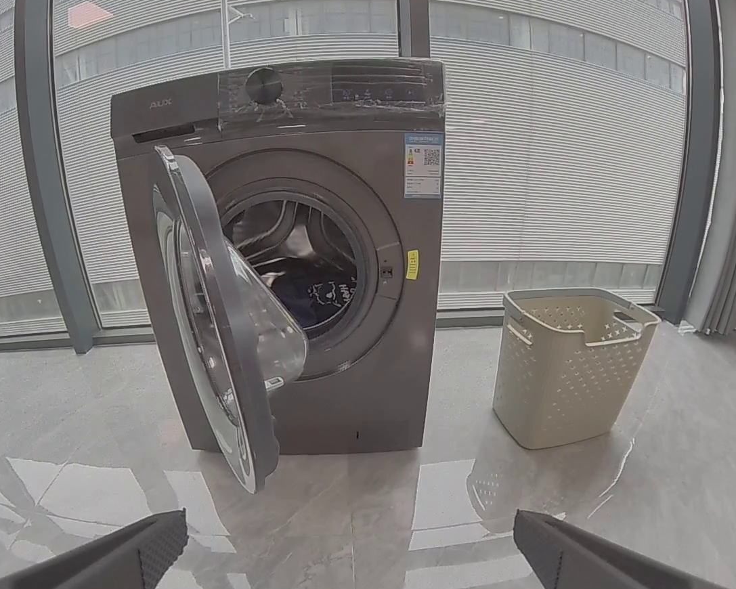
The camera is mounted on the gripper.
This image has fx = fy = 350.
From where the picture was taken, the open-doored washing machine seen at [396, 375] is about seventy-four centimetres away.
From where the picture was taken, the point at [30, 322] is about one hundred thirty-five centimetres away.
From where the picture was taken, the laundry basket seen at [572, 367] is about seventy-two centimetres away.
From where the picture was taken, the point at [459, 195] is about one hundred forty centimetres away.
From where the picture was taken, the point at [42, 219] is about one hundred seven centimetres away.
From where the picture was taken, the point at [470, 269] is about one hundred fifty-four centimetres away.
